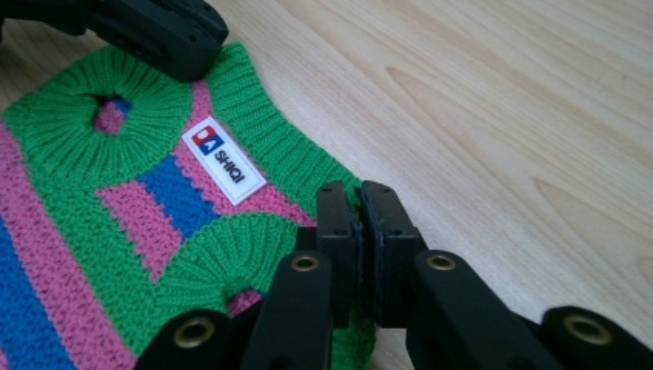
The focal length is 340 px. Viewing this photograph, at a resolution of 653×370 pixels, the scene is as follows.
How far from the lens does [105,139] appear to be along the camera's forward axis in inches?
5.16

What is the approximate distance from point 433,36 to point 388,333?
0.454 ft

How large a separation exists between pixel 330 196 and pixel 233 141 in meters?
0.05

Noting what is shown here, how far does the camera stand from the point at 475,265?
11.3cm

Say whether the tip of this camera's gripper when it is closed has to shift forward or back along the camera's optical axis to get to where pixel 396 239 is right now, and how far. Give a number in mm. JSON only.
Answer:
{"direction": "back", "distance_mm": 40}

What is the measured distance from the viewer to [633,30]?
0.521 ft

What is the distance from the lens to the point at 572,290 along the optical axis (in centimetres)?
10.9

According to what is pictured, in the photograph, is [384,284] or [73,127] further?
[73,127]

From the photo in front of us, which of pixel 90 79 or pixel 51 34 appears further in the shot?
pixel 51 34

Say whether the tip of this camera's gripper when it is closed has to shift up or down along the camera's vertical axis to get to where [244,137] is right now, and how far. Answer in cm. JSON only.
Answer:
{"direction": "up", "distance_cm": 2.3}

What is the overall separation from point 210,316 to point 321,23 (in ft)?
0.50

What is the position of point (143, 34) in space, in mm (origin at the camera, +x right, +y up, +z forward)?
(-69, 57, 127)

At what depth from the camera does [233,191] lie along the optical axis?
100mm

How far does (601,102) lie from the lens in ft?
0.46

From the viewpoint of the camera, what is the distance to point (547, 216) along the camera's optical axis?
120 millimetres

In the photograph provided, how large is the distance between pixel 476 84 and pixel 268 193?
0.11 m

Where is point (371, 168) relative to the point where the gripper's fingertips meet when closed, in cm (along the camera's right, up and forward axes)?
(0.9, 1.3, 1.9)

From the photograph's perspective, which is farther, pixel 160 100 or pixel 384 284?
pixel 160 100

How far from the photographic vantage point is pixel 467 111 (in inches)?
5.57

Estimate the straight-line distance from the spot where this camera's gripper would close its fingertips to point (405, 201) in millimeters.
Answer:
24

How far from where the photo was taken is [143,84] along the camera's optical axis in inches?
5.65

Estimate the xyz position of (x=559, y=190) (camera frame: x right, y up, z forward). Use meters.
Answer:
(0.087, -0.002, 0.124)

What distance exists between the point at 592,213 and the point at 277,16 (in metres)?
0.16

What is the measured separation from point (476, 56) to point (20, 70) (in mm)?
217

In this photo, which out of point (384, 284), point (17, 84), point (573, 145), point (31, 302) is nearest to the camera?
point (384, 284)

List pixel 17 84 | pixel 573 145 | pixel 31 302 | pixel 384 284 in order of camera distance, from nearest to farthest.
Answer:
pixel 384 284 < pixel 31 302 < pixel 573 145 < pixel 17 84

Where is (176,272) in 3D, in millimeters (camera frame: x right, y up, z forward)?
(-40, -24, 90)
